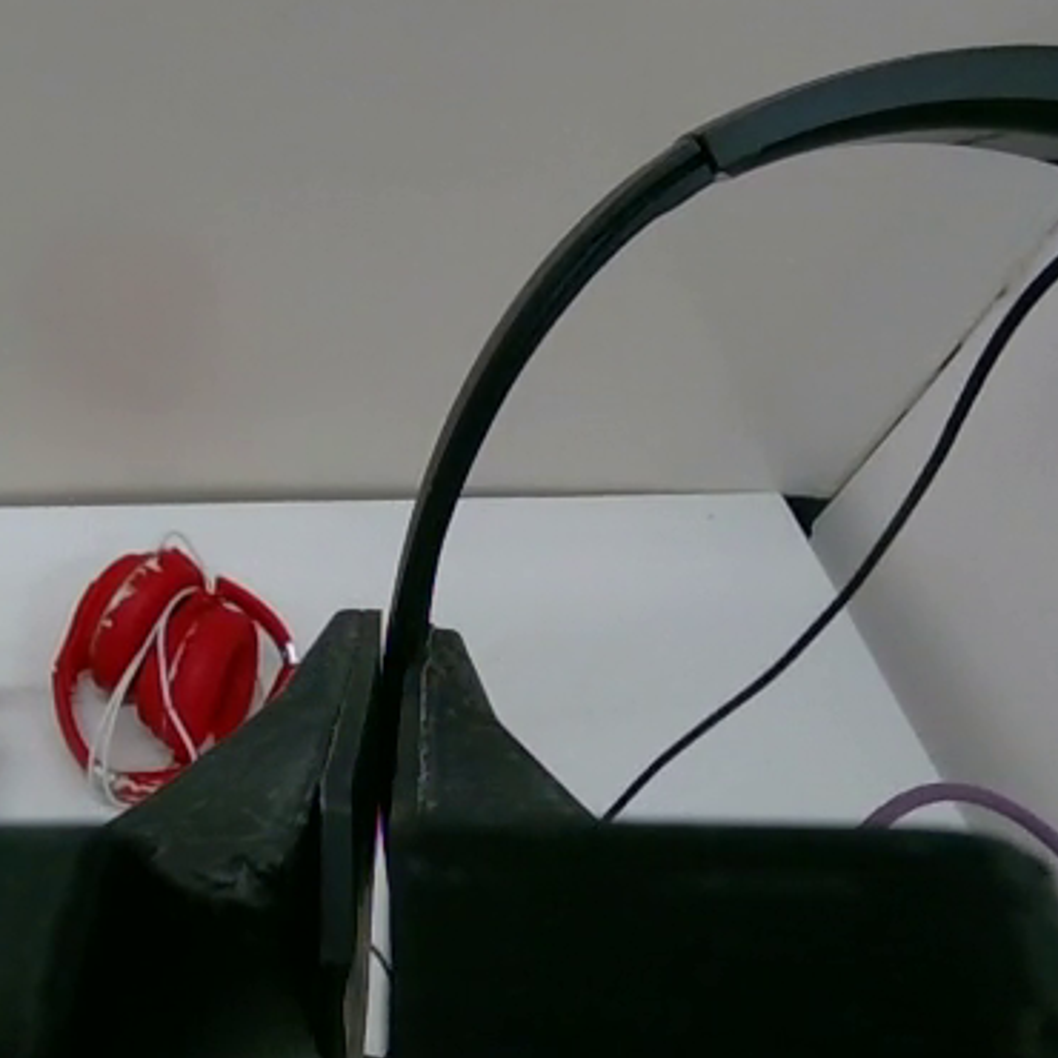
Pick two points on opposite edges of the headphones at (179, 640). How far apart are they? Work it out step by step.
Actual size ~ 13.5 cm
Edge pixels: (66, 739), (241, 587)
Size in pixels = sqrt((241 - 66)**2 + (739 - 587)**2) = 232 px
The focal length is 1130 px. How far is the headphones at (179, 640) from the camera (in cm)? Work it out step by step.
Depth = focal length * actual size / size in pixels = 1130 * 13.5 / 232 = 65.8 cm
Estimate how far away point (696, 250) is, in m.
0.735
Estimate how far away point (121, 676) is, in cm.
65.3
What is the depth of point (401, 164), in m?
0.618
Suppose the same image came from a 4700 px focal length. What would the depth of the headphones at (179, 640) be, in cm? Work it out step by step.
Depth = focal length * actual size / size in pixels = 4700 * 13.5 / 232 = 273.5 cm
